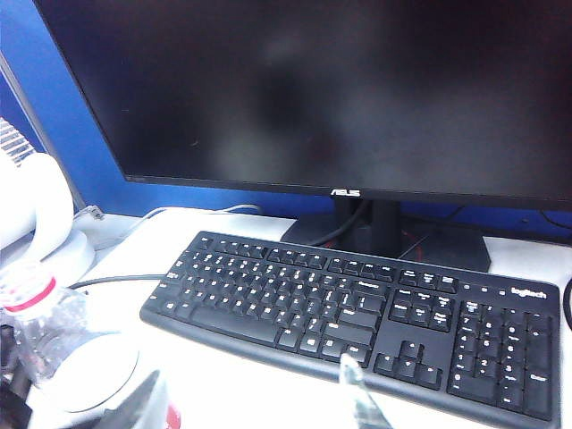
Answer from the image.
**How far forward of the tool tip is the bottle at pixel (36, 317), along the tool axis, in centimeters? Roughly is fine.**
12

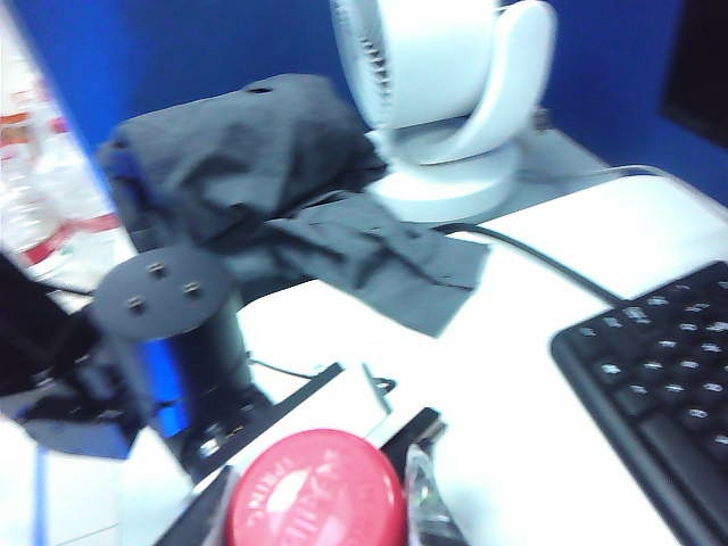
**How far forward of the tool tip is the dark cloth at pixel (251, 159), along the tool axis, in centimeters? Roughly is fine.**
37

